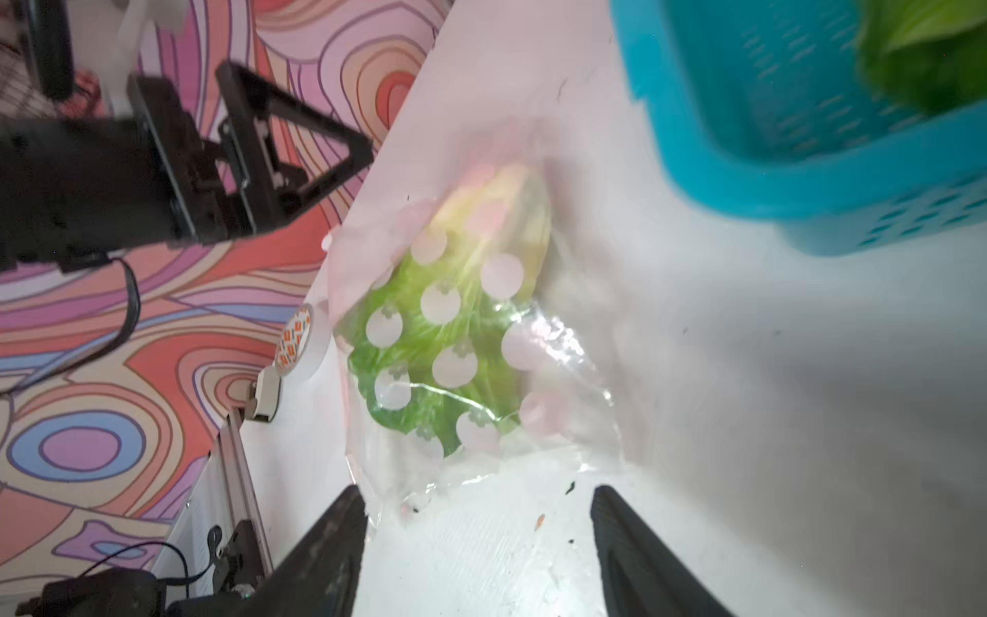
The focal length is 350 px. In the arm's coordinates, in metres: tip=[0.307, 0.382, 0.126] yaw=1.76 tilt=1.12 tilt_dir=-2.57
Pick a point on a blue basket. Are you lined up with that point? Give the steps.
Blue basket: at (838, 176)
Spot straight below the gripper: (615, 514)
Gap right in the picture ≈ 0.097 m
Gap up in the picture ≈ 0.061 m
Picture right, in the arm's axes = (cos(yaw), sin(yaw)) = (cos(1.76), sin(1.76)) = (-0.188, 0.982)
Picture up, in the arm's axes = (-sin(yaw), cos(yaw)) = (-0.982, -0.188)
Move = gap right × picture right + gap up × picture up = 0.097 × (-0.188, 0.982) + 0.061 × (-0.982, -0.188) = (-0.078, 0.084) m
Goal = tip + move = (0.307, 0.382) + (-0.078, 0.084) = (0.229, 0.466) m
Distance to move = √((-0.078)² + 0.084²) = 0.115 m
Lined up (within 0.02 m)? 0.115 ≥ 0.02, so no
